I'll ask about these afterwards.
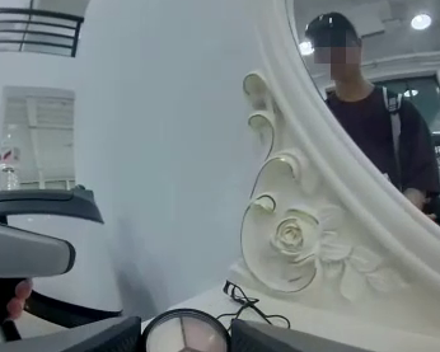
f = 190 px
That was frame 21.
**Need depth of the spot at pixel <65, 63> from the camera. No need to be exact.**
68 inches

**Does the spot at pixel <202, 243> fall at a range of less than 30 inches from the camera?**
yes

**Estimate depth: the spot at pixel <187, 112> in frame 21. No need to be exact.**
18 inches

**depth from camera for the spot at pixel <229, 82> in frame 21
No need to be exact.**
14 inches

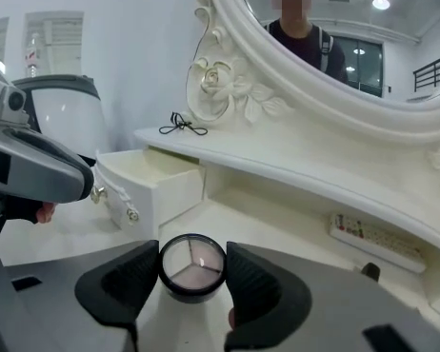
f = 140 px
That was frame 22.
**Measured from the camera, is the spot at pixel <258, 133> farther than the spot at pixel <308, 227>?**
yes

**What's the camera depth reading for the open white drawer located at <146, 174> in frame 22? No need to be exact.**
10 inches

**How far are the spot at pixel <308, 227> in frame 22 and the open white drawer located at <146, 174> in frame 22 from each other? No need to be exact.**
11 inches

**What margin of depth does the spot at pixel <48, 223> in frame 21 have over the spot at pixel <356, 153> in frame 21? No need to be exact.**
5 inches

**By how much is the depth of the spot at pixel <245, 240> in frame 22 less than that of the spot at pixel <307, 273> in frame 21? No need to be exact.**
2 inches

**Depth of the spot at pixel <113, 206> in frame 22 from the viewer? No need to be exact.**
5 inches

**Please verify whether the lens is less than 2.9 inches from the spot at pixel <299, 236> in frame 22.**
no

